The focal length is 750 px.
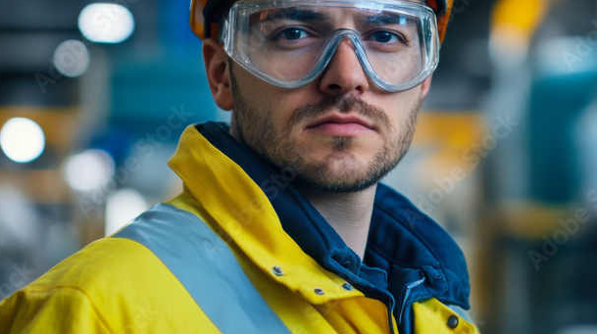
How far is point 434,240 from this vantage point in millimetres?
1653

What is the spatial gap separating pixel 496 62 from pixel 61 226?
855 cm

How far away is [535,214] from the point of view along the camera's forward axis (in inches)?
200

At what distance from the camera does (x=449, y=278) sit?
1569 millimetres

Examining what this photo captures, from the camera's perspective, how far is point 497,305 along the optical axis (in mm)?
5529

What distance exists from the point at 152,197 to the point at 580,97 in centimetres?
280

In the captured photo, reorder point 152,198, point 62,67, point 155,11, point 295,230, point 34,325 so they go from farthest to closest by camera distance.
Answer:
point 62,67 → point 155,11 → point 152,198 → point 295,230 → point 34,325

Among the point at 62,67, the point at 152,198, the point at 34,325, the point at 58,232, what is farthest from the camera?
the point at 58,232

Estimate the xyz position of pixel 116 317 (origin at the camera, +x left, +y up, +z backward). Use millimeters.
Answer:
(260, -216, -1103)

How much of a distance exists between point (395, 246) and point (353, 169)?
1.11 feet

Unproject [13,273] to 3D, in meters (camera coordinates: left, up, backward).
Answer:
(3.14, -1.18, -8.59)

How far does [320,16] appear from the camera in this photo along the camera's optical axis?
4.66 ft

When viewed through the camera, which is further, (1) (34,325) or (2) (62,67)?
(2) (62,67)

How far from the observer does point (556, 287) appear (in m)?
5.39

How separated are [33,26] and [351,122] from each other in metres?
8.76

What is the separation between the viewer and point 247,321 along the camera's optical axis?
1211 millimetres

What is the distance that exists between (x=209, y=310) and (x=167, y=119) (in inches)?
137

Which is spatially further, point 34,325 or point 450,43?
point 450,43

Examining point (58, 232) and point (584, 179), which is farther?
point (58, 232)

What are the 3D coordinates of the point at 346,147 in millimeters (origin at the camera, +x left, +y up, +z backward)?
(-90, 37, -1394)

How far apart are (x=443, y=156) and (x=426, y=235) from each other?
8.27m

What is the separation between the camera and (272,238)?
50.5 inches

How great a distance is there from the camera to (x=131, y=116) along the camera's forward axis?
4.65 metres
